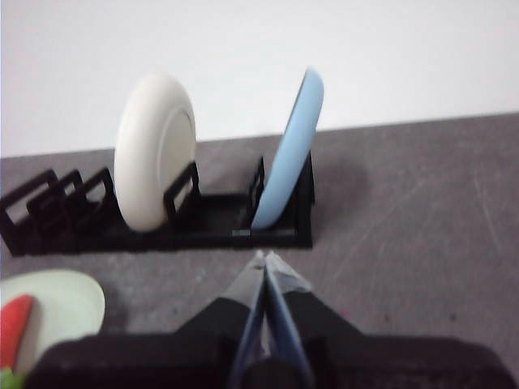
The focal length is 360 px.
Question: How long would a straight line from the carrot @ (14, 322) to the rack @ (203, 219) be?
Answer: 23.7 centimetres

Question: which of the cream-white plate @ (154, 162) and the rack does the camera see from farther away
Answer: The rack

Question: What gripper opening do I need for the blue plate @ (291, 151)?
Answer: 3.0 centimetres

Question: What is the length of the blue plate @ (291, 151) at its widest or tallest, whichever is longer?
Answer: 17.0 centimetres

